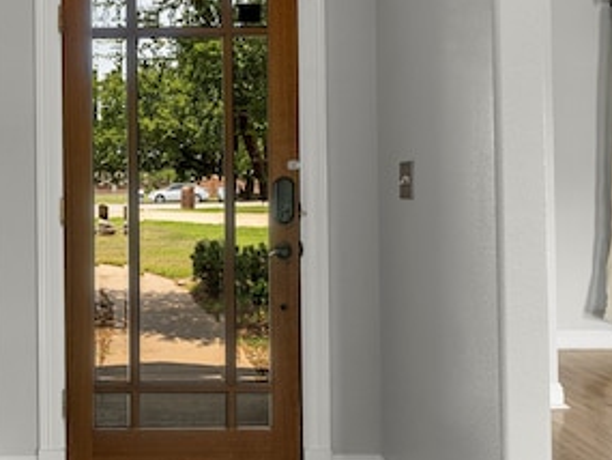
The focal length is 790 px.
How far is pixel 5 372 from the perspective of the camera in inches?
123

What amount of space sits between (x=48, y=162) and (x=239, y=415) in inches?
51.0

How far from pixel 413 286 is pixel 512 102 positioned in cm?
95

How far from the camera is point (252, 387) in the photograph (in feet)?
10.8

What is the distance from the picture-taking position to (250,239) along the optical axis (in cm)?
328

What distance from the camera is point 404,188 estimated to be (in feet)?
9.57

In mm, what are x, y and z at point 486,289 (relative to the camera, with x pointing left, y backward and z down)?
(-470, -2241, 154)

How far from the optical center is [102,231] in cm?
318

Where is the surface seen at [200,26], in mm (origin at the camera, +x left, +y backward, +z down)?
(429, -3173, -829)

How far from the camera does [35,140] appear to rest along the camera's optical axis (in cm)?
309

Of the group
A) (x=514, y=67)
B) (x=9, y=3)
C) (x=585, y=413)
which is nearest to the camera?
(x=514, y=67)

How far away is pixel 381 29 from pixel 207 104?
752mm

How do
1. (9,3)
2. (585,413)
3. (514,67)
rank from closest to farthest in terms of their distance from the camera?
(514,67)
(9,3)
(585,413)

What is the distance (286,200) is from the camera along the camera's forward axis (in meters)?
3.26

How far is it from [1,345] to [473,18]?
217 cm

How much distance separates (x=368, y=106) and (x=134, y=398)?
1529 mm

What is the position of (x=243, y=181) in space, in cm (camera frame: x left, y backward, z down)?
(26, -325, -20)

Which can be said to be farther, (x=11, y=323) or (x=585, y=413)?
(x=585, y=413)

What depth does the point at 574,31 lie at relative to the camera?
6.06 meters

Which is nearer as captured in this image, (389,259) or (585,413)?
(389,259)

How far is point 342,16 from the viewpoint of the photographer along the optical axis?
128 inches

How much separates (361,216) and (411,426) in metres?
0.84
